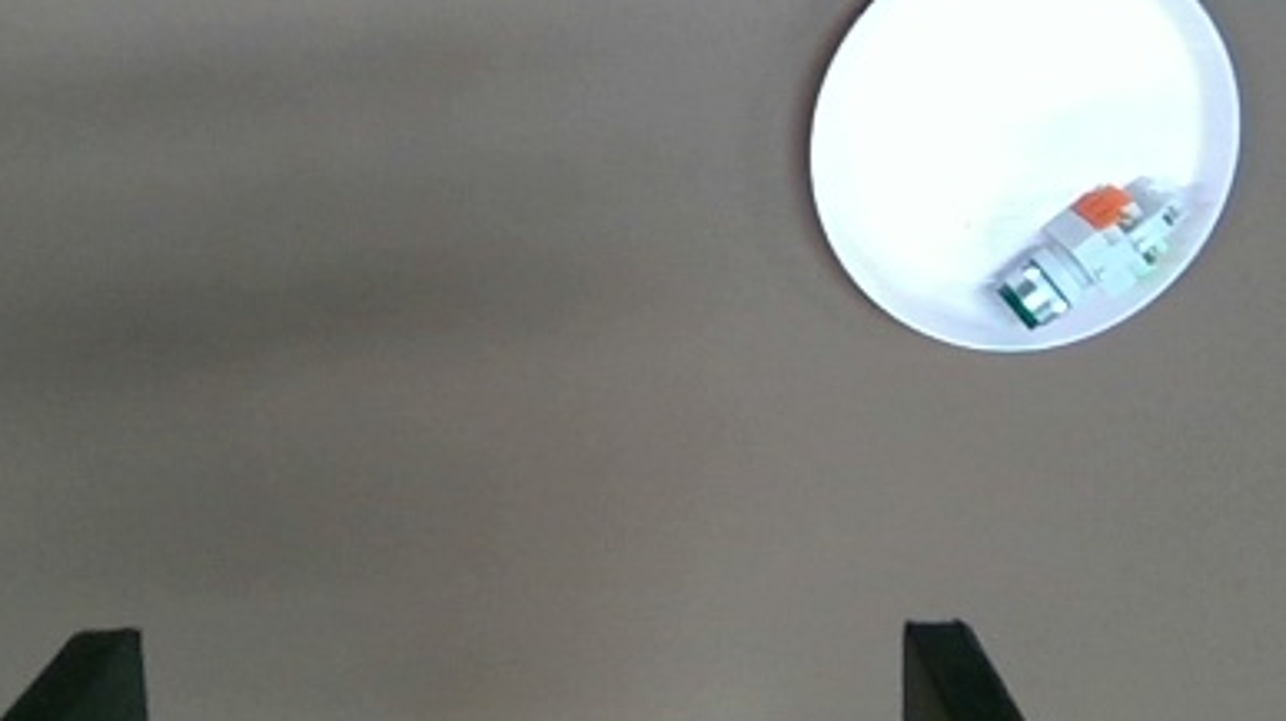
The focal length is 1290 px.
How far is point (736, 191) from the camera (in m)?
0.570
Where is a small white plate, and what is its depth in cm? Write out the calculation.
Location: (1035, 68)
Edges: (812, 141), (1237, 141)
Size in the image = 1237 − 812 = 425 px
Physical size ≈ 18.4 cm
Depth = focal length × physical size ÷ size in the image = 1290 × 18.4 ÷ 425 = 55.8 cm
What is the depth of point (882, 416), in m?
0.596
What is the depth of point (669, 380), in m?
0.590
